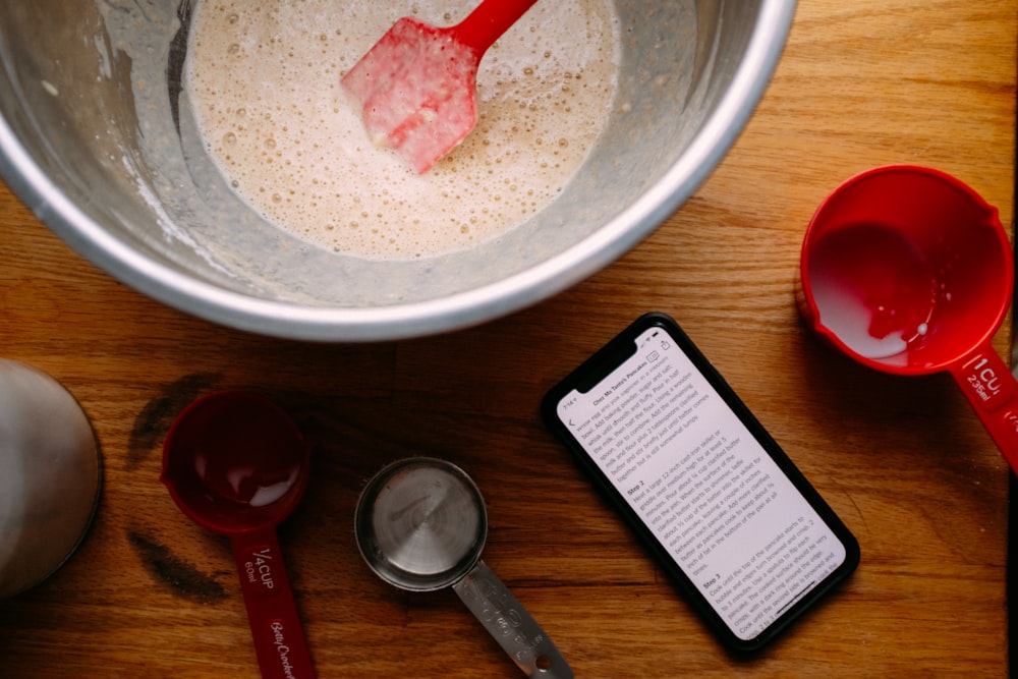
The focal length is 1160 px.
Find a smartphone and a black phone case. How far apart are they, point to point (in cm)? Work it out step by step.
Smartphone: at (700, 484), depth ~ 51.4 cm
Black phone case: at (635, 522), depth ~ 50.7 cm
Difference in the image plane ~ 3.4 cm
Depth difference = 51.4 - 50.7 = 0.7 cm
Straight-line distance = sqrt(difference in the image plane**2 + depth difference**2) = sqrt(3.4**2 + 0.7**2) = 3.5 cm
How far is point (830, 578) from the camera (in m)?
0.509
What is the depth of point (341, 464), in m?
0.511
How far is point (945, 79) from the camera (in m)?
0.516
